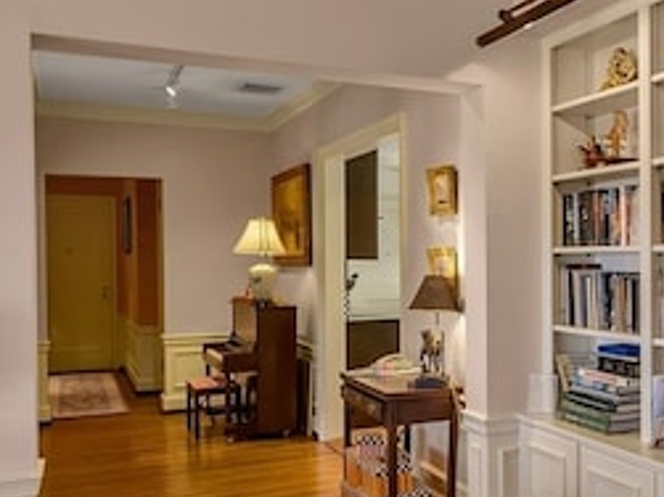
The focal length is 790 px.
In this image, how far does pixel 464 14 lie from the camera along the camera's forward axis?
3445 millimetres

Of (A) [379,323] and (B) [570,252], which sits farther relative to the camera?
(A) [379,323]

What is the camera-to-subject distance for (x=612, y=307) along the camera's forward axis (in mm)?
3103

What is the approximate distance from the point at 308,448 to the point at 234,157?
313 cm

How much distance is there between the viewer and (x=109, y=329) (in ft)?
36.3

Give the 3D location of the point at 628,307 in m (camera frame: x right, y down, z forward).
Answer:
(1.19, 0.24, 3.02)

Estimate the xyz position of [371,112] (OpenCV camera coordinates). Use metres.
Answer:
(0.30, -0.91, 5.43)

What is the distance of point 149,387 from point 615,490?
693 cm

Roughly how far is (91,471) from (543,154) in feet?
12.9

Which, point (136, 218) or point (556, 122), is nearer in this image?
point (556, 122)

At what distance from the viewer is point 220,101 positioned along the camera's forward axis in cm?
721

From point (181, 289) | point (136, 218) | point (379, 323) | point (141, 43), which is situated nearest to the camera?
point (141, 43)

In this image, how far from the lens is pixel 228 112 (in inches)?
303

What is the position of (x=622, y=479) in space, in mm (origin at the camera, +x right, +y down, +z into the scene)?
(1070, 856, 2737)

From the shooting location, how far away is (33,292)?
2.78 metres

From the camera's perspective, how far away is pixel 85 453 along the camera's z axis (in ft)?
20.8

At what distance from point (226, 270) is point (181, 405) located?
1.35 m

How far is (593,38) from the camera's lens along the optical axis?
334cm

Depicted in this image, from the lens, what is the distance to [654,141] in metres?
2.80

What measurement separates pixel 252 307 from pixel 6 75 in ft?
13.3

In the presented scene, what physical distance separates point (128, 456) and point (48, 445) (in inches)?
33.8

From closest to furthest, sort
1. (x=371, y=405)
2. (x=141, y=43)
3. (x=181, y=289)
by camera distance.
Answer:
(x=141, y=43), (x=371, y=405), (x=181, y=289)

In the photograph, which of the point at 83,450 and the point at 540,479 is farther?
the point at 83,450
